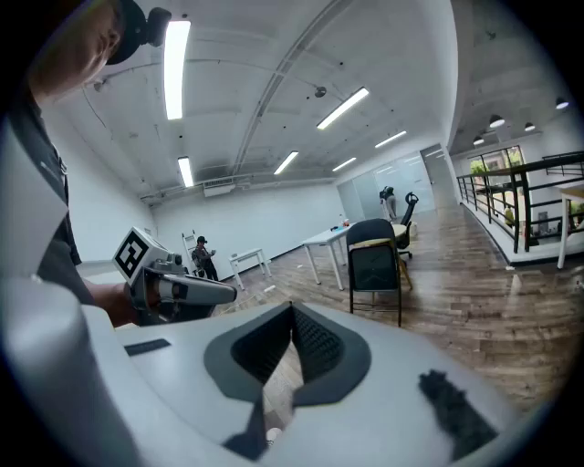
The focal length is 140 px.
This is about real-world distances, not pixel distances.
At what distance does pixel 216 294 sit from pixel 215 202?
5005mm

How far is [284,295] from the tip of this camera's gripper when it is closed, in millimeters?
2279

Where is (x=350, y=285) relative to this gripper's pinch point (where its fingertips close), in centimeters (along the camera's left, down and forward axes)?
(-52.7, 43.7, 107.3)

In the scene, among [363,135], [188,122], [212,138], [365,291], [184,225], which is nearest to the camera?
[365,291]

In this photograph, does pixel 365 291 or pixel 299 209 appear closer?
pixel 365 291

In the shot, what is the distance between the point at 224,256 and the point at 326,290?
11.771 ft

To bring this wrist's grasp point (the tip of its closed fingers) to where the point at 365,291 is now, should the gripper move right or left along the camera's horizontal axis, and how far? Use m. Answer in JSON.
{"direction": "right", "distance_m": 0.650}

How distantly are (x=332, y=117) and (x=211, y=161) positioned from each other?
10.831 feet

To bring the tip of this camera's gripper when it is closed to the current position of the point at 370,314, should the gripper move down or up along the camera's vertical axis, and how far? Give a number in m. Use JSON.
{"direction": "down", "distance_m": 0.747}

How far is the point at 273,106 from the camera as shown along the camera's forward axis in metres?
2.38

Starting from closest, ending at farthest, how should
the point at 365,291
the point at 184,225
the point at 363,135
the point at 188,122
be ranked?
the point at 365,291, the point at 188,122, the point at 184,225, the point at 363,135

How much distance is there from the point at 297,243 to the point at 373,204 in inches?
149.92

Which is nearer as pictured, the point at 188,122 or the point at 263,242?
the point at 188,122

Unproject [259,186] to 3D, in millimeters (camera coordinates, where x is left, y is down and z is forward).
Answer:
(1297, -1725, 4822)

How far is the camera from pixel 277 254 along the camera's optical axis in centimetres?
506.8

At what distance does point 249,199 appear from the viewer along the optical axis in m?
4.86

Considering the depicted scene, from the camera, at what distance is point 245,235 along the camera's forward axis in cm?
461.9

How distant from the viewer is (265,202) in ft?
16.78

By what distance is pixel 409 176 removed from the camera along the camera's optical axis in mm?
4234

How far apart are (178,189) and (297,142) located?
4110 millimetres

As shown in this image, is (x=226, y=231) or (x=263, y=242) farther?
(x=263, y=242)

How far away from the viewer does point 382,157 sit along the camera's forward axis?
4.73m

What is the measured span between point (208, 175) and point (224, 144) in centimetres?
148.7

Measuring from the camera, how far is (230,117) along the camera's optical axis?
7.038 feet

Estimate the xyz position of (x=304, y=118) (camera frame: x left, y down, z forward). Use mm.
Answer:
(-254, -3105, 3055)

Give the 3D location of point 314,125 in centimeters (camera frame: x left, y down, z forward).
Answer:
(-58.5, -324.5, 348.2)

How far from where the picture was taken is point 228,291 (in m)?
0.16
